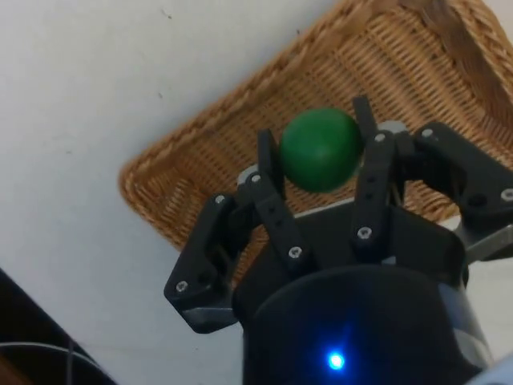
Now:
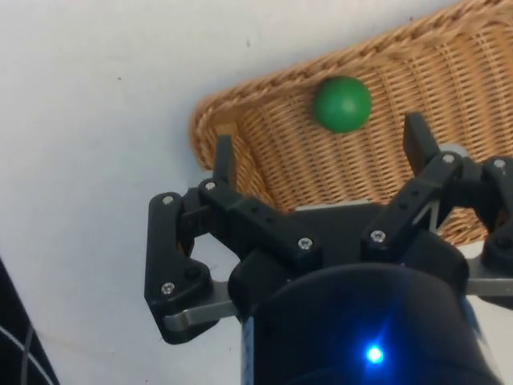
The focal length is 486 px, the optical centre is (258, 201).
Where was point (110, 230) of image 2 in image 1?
[116, 271]
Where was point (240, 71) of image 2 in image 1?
[163, 121]
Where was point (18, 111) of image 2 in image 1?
[4, 195]
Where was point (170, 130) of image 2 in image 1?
hidden
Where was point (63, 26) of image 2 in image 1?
[7, 122]
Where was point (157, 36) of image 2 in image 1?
[82, 110]
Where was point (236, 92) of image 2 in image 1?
[145, 154]
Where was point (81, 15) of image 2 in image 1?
[16, 110]
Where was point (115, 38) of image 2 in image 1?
[50, 120]
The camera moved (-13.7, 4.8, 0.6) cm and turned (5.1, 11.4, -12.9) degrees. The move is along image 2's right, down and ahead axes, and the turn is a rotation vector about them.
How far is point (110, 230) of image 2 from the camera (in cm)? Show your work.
Same point in image 1: (116, 271)
Lens distortion: small
With the camera's turn undone = (116, 271) rotated by (-5.1, -11.4, 12.9) degrees = (-18, 275)
Disparity in x = -18 - 110 = -128 px
Pixels from centre = -18 - 258 = -276 px
Depth = (focal length · move right - pixels from centre · move ahead) / disparity = (486 · (-13.7) - (-276) · 0.6) / (-128) = (-6658.2 - (-165.6)) / (-128) = -6492.6 / (-128) = 50.7 cm
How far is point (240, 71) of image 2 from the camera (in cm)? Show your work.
Same point in image 1: (163, 121)
Lens distortion: small
With the camera's turn undone = (163, 121) rotated by (-5.1, -11.4, 12.9) degrees = (77, 130)
Disparity in x = 77 - 240 = -163 px
Pixels from centre = 77 - 258 = -181 px
Depth = (focal length · move right - pixels from centre · move ahead) / disparity = (486 · (-13.7) - (-181) · 0.6) / (-163) = (-6658.2 - (-108.6)) / (-163) = -6549.6 / (-163) = 40.2 cm
